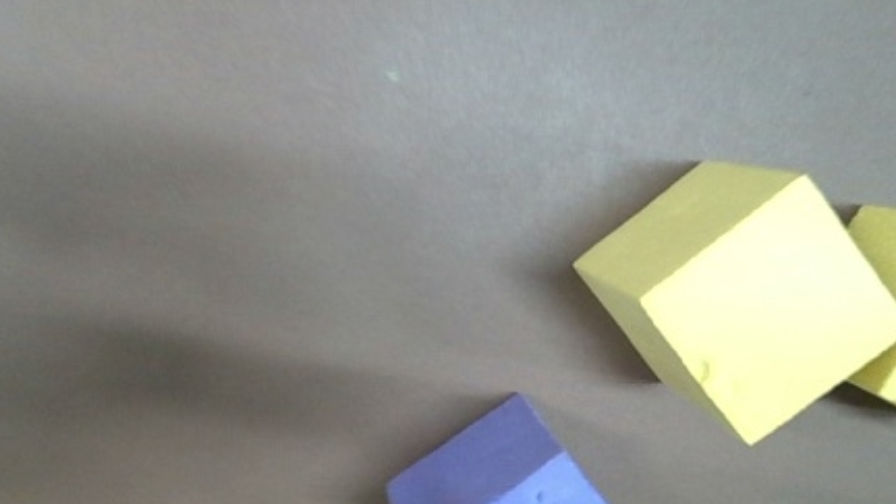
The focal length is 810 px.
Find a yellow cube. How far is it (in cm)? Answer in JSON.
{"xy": [741, 287], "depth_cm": 22.9}
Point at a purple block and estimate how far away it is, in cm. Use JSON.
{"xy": [496, 498], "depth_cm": 24.1}
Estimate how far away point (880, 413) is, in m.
0.300
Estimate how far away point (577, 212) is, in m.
0.284
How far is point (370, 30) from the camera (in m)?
0.271
